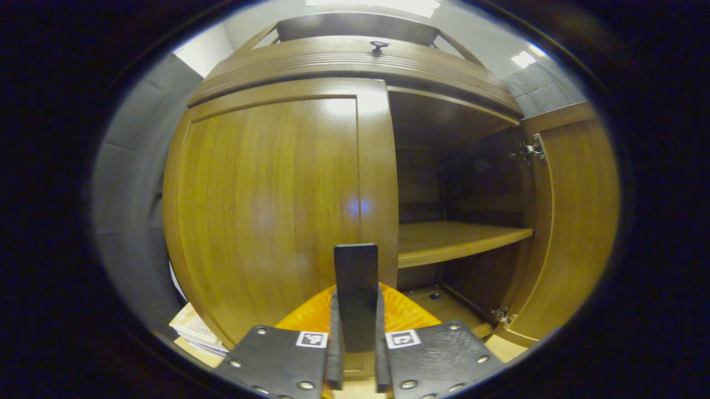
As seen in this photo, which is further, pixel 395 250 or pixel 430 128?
pixel 430 128

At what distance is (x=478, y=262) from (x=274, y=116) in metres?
0.53

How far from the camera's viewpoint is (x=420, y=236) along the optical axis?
282 millimetres

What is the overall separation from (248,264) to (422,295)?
56.8 centimetres

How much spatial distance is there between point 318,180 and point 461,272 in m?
0.52

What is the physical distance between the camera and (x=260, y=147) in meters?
0.15

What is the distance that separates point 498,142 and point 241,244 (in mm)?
476

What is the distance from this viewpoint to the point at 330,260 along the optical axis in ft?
0.51

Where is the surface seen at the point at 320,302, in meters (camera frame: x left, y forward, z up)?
(0.024, 0.105, -0.080)

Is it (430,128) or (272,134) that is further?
(430,128)

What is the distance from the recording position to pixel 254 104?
5.76 inches

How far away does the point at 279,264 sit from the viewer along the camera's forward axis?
151 mm

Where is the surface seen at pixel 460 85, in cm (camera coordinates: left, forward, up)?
(-15.8, 17.3, 19.9)

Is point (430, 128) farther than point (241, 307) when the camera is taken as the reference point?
Yes

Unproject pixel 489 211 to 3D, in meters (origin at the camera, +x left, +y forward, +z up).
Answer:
(-0.312, 0.324, -0.023)

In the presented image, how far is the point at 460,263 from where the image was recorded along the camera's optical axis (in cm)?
43.4

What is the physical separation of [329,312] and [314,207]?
9.9cm

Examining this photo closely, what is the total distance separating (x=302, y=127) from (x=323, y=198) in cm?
8.2

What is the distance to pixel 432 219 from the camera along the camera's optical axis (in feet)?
1.67

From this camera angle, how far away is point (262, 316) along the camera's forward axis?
14.8 cm

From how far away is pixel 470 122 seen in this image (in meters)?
0.24
